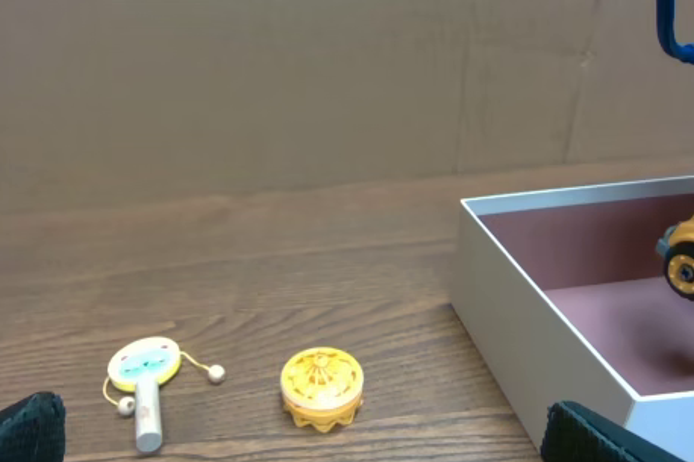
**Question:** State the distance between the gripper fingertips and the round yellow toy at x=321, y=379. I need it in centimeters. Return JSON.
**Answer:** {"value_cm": 21.5}

